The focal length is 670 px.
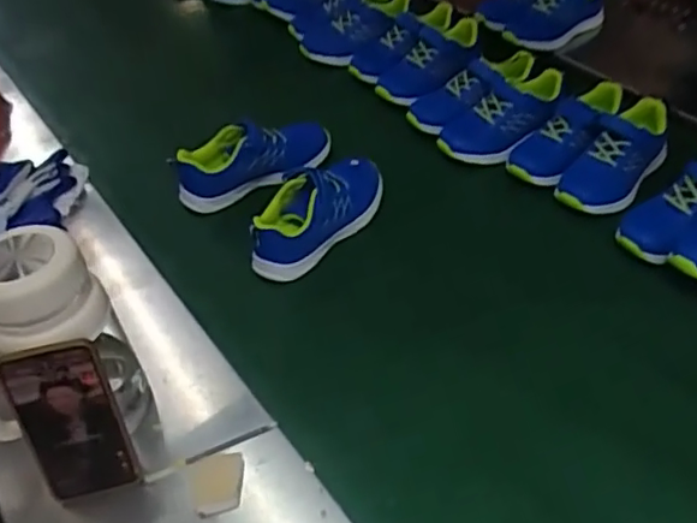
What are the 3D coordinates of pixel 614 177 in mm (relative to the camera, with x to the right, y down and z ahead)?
(356, -113, 875)

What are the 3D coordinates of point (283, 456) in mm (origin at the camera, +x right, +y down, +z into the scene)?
(-62, 185, 648)

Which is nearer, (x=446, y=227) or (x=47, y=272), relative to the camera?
(x=47, y=272)

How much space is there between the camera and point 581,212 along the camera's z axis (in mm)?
869

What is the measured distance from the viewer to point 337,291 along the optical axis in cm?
85.4

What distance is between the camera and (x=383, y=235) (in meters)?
0.89

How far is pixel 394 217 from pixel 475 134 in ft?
0.62

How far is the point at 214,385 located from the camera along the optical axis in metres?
0.74

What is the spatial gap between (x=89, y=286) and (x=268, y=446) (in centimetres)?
22.3

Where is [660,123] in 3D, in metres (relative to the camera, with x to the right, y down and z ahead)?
(0.434, -0.193, 0.907)

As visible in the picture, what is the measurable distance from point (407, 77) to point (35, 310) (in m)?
0.73

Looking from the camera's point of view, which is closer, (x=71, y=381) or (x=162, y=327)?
(x=71, y=381)

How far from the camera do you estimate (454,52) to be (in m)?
1.10

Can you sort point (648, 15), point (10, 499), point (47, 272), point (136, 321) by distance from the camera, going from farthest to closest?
point (648, 15) → point (136, 321) → point (10, 499) → point (47, 272)

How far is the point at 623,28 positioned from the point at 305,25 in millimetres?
645

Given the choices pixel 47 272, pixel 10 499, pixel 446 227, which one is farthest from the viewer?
pixel 446 227

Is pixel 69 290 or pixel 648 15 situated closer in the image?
pixel 69 290

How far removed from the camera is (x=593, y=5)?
1128 millimetres

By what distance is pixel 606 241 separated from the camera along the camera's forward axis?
839 millimetres

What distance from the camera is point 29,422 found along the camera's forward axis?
0.60 m

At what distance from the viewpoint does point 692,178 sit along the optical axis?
811 mm

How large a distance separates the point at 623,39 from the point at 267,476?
114.9cm

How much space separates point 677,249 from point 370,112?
1.761ft
